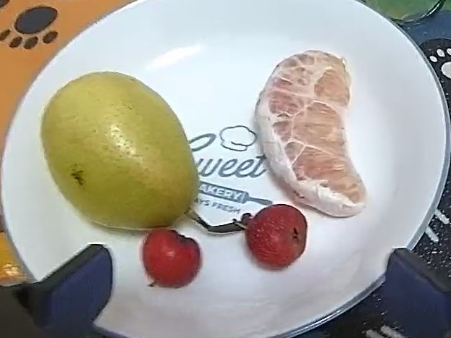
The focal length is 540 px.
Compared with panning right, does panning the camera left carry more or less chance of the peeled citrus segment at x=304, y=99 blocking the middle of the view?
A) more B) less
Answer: B
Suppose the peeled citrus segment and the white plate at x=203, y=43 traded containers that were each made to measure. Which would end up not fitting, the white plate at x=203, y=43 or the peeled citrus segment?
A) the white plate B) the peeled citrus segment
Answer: A
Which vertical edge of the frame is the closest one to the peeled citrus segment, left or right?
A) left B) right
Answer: B
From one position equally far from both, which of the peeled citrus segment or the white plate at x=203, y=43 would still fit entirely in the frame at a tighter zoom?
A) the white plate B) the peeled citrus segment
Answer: B
